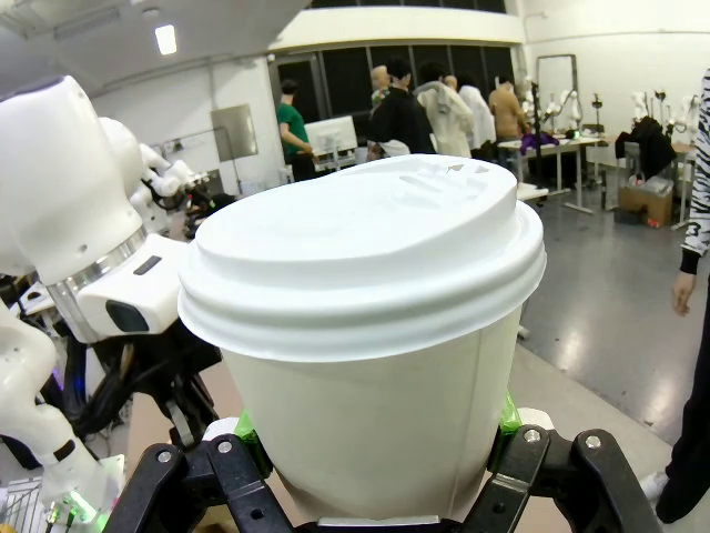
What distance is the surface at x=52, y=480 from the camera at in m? 0.59 meters
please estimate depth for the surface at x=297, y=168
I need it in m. 4.45 meters
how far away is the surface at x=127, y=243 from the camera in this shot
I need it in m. 0.24 meters
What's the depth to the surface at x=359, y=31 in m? 5.63 meters
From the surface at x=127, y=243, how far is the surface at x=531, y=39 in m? 7.64 meters
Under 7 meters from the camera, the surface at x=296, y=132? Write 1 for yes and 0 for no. 1
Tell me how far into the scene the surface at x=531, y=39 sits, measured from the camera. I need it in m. 5.77 meters
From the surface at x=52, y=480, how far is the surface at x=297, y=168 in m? 4.19 meters
